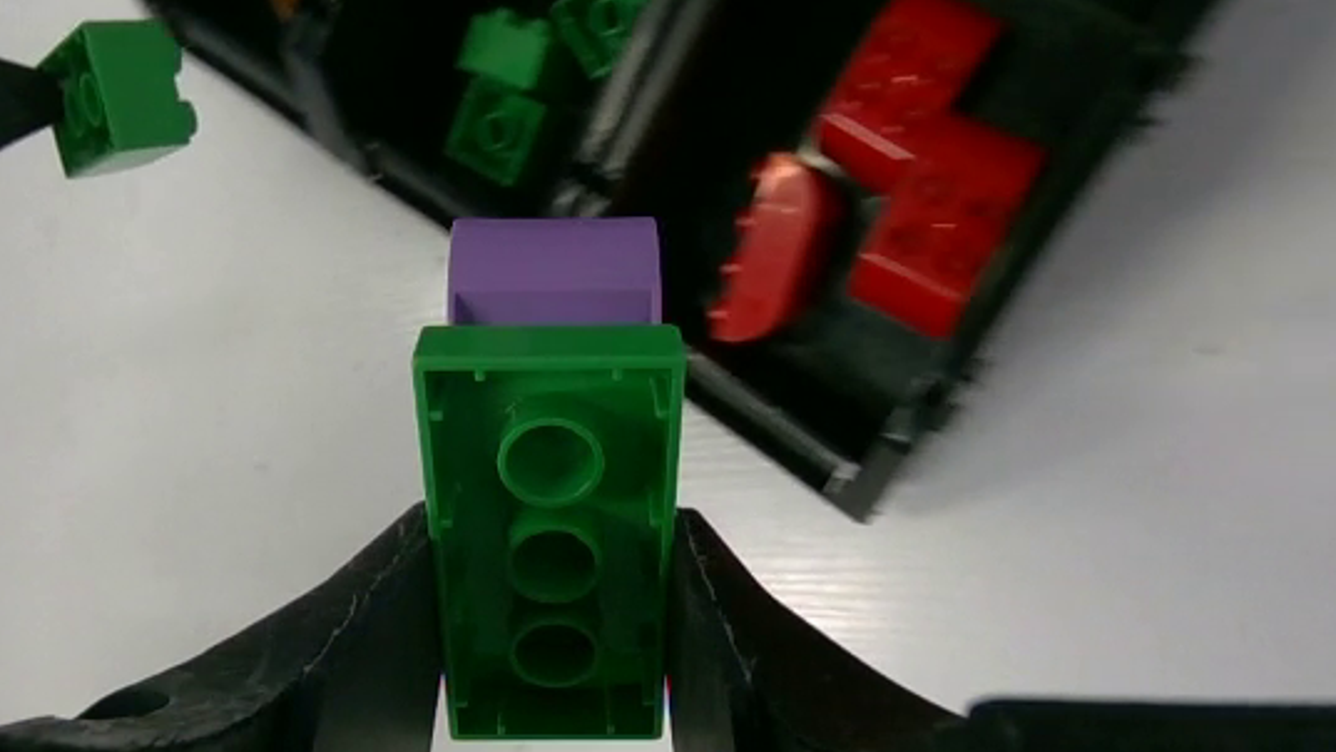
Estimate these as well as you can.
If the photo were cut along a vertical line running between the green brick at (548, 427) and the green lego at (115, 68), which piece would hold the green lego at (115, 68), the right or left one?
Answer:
left
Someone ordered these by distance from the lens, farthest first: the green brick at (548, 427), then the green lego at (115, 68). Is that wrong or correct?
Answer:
wrong
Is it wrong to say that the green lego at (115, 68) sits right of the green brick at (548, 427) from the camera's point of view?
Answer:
yes
